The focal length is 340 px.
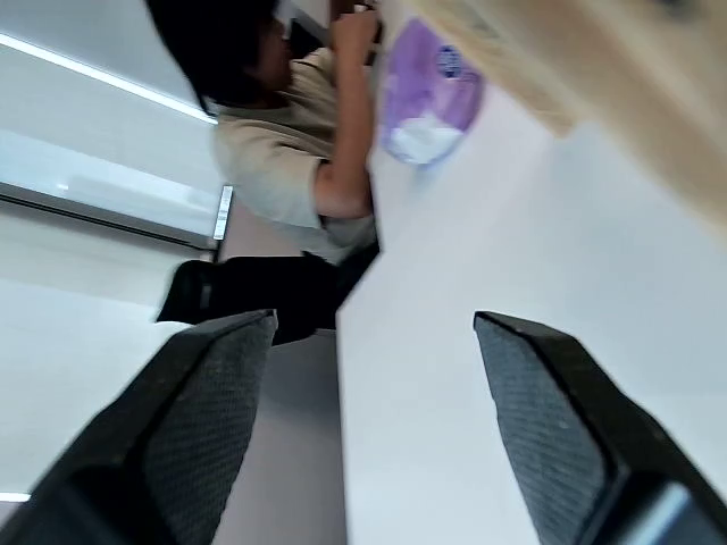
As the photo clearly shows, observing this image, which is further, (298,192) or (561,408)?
(298,192)

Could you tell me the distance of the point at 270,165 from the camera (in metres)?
0.630

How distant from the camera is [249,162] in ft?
2.113

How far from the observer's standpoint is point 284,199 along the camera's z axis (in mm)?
643

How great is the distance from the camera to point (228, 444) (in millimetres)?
75

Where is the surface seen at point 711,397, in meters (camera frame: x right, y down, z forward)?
(0.137, 0.041, 0.137)

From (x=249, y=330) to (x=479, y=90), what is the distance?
0.342 m

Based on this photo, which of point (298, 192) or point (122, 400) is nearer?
point (122, 400)

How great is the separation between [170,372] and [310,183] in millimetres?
587

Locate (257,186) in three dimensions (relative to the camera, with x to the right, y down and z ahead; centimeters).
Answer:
(-21.8, -21.1, 66.0)

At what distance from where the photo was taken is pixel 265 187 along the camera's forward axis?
65.1 cm

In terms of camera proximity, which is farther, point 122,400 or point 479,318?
point 479,318

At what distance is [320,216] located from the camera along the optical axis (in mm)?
666

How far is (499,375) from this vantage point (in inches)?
3.37

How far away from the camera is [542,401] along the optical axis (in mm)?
64

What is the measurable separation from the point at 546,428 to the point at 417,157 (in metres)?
0.356

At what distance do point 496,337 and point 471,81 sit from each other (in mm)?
322

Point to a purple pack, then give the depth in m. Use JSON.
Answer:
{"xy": [426, 98], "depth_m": 0.320}
